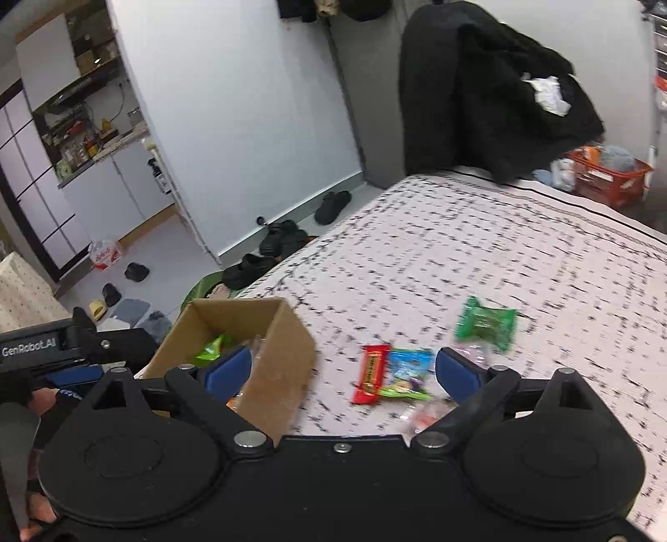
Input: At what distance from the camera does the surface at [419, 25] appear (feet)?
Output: 1.5
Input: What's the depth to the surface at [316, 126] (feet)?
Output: 4.7
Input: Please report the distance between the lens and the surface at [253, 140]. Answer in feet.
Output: 4.1
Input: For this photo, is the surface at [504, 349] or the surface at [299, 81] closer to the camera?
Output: surface at [504, 349]
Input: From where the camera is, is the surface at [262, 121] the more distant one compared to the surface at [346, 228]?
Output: yes
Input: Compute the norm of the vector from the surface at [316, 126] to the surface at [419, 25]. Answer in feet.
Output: 3.4
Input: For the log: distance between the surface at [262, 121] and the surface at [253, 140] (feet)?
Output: 0.3
